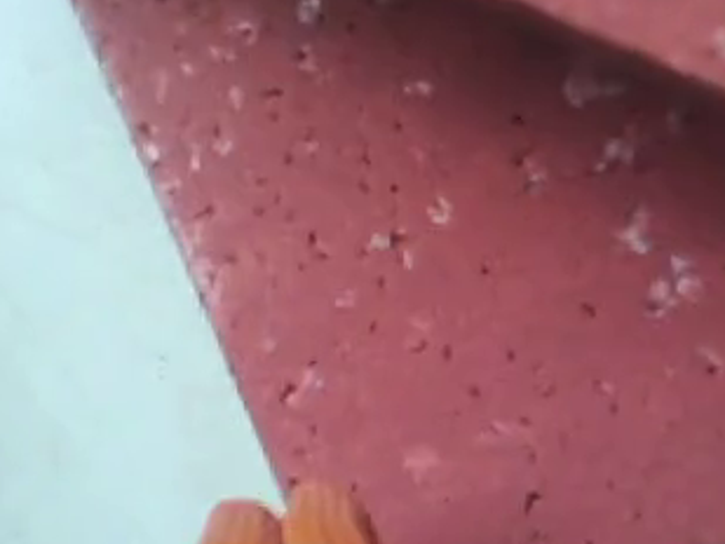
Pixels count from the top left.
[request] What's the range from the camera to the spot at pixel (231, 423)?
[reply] Maybe 8.4 inches.
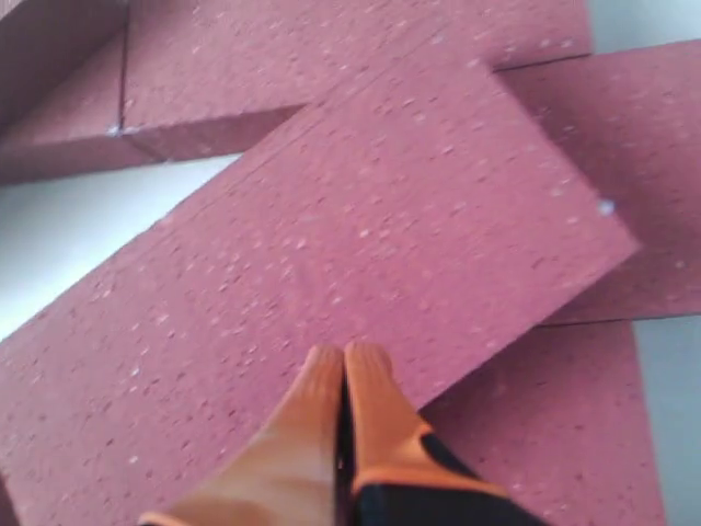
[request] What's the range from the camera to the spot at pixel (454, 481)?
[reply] Maybe 2.7 inches.
